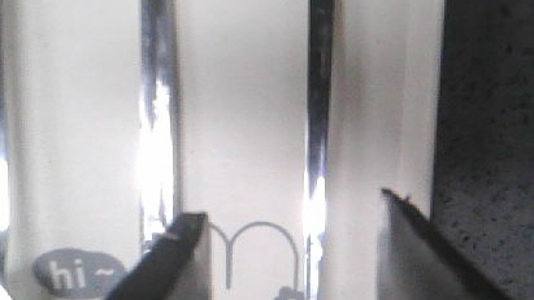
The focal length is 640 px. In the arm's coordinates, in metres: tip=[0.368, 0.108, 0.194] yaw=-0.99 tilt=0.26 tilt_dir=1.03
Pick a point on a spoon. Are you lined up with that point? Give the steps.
Spoon: pixel (318, 112)
Going straight down, the gripper lands at: (330, 148)
Offset right in the picture ≈ -0.003 m
Offset up in the picture ≈ 0.012 m
Picture right, in the arm's axes = (cos(yaw), sin(yaw)) = (cos(-0.99), sin(-0.99)) = (0.549, -0.836)
Picture up, in the arm's axes = (-sin(yaw), cos(yaw)) = (0.836, 0.549)
Move = offset right * picture right + offset up * picture up = -0.003 * (0.549, -0.836) + 0.012 * (0.836, 0.549) = (0.008, 0.009) m
Goal = tip + move = (0.368, 0.108) + (0.008, 0.009) = (0.376, 0.117) m
Distance to move = sqrt(0.008^2 + 0.009^2) = 0.012 m
Lined up (within 0.02 m)? 0.012 < 0.02, so yes
